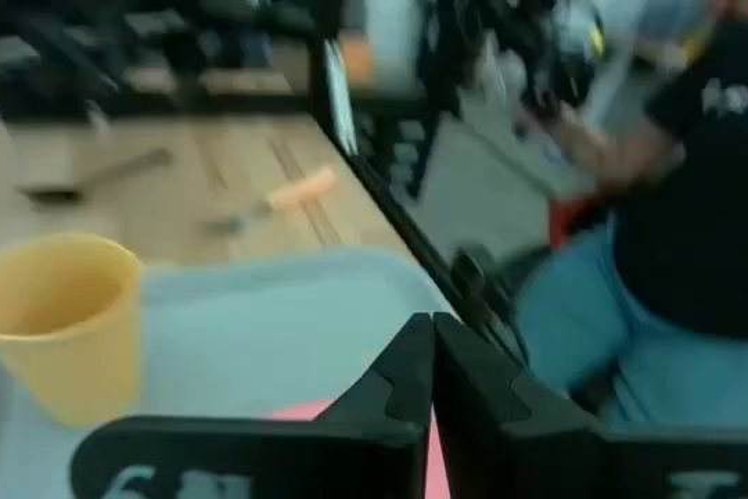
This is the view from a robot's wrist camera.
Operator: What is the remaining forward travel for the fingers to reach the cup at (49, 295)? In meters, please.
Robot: 0.147 m.
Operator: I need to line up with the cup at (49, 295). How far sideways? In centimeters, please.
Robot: Left by 21.7 cm.
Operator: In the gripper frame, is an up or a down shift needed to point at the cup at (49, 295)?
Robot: Down.
